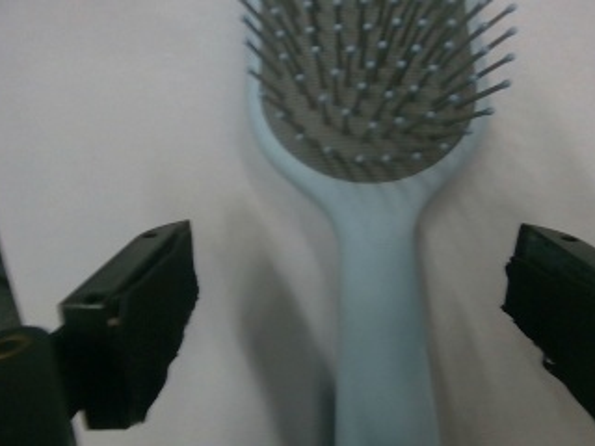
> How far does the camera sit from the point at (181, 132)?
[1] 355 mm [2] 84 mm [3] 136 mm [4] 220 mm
3
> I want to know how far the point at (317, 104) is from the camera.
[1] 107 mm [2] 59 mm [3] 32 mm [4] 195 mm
1
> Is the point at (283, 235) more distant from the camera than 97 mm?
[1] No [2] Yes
2
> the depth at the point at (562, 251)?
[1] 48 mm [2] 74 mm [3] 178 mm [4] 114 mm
2
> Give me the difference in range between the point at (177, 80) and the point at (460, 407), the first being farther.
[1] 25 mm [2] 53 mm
1
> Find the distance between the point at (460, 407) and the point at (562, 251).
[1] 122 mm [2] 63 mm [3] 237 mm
2
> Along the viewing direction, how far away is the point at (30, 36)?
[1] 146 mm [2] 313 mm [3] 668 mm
1
